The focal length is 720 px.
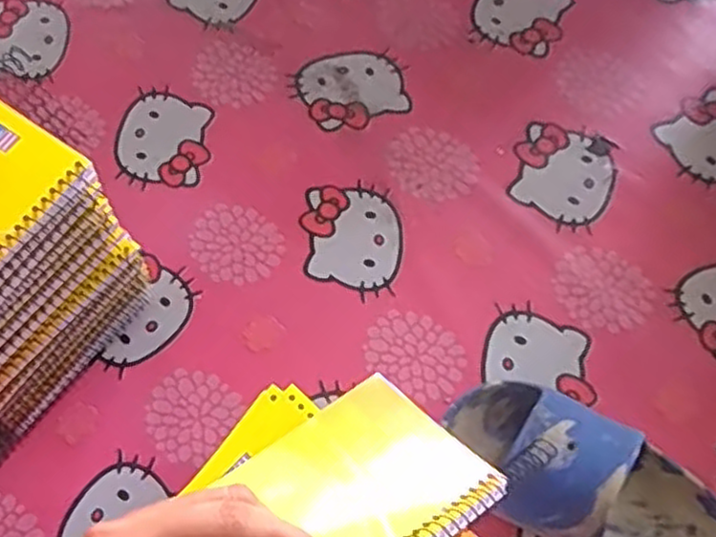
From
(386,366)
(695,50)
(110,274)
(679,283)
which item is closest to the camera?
(110,274)

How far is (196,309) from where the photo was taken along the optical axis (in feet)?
1.625

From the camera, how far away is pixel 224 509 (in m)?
0.245

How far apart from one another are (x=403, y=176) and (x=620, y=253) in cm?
16.2

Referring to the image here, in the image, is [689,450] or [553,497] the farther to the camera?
[689,450]

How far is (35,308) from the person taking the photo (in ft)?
1.234

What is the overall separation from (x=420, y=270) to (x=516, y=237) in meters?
0.076

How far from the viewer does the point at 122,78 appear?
1.846ft

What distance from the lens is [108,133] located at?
0.545 metres

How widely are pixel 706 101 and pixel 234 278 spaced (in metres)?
0.396

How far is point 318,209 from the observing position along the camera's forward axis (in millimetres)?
539

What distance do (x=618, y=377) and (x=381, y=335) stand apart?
0.158 m

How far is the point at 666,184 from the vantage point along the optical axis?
23.08 inches

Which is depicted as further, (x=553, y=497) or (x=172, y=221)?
(x=172, y=221)

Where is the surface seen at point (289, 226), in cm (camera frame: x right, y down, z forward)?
(-5.2, -3.0, 53.1)

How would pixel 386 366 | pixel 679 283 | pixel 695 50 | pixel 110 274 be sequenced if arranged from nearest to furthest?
1. pixel 110 274
2. pixel 386 366
3. pixel 679 283
4. pixel 695 50

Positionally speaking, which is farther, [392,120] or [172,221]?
[392,120]

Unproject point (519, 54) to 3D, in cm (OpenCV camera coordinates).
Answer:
(12.6, -17.2, 62.8)

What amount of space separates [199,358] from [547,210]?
0.908 ft

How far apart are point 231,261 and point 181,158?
0.316 ft

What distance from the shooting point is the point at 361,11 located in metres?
0.626

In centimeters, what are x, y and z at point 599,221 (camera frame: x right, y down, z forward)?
(17.1, -3.3, 56.5)

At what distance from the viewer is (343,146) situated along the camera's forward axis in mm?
567
